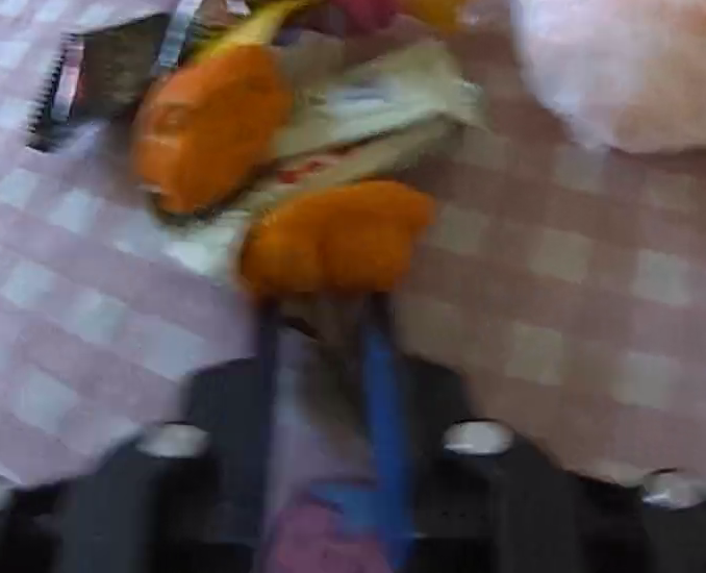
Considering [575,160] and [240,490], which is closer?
[240,490]

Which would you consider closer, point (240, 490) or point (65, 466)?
point (240, 490)

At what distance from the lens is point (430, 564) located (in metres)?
0.077

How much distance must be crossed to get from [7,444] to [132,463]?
76 mm

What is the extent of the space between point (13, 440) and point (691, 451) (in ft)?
0.479

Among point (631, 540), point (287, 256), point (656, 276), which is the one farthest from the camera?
point (656, 276)

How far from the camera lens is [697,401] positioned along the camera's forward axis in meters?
0.119

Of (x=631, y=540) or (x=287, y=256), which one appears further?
(x=287, y=256)

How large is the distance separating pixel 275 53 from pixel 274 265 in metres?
0.054

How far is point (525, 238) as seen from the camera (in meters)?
0.143

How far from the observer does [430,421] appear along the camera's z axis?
9.2 cm

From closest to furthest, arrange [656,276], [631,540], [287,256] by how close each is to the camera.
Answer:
[631,540]
[287,256]
[656,276]

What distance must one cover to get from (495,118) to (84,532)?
0.136 meters

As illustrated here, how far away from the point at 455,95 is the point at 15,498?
0.372ft

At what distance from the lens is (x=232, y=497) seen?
7.9 cm

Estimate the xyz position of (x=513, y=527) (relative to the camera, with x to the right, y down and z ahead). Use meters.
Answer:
(0.019, 0.029, 0.071)

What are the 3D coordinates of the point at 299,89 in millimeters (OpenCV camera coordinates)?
(-12, -44, 140)

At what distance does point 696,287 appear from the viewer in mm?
131

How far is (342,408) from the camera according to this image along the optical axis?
130 mm

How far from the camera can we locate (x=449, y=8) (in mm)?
164

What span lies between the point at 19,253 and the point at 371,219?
0.334 feet

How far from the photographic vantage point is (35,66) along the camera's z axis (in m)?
0.195

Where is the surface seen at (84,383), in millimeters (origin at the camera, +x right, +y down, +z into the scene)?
(-60, 24, 138)
